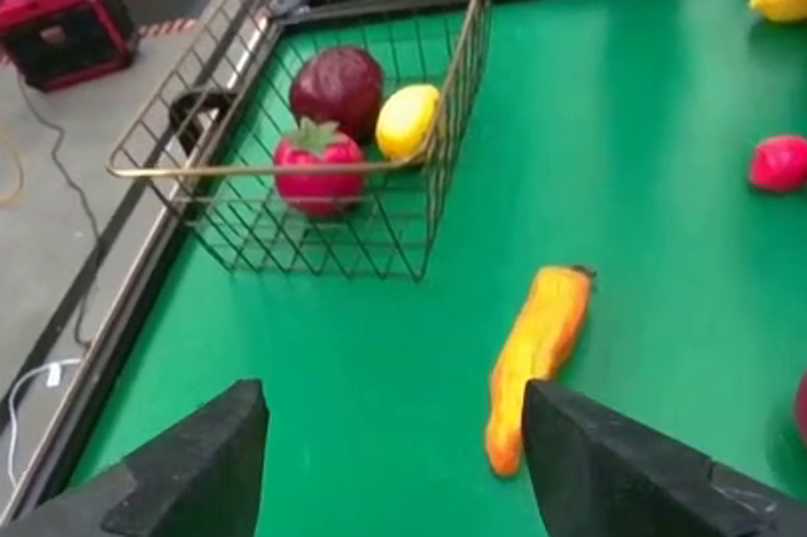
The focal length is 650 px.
In the camera image, is it false that the lemon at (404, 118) isn't on the orange carrot's right?
=> No.
Suppose the orange carrot is rotated so it points at the lemon. Does it then point left or right in the camera's view?
=> Left.
Which of the orange carrot or the lemon sits with a smaller gap to the image's lower border?
=> The orange carrot.
If this picture were rotated 90 degrees clockwise, which of the lemon or the orange carrot would be further left?
=> The orange carrot.
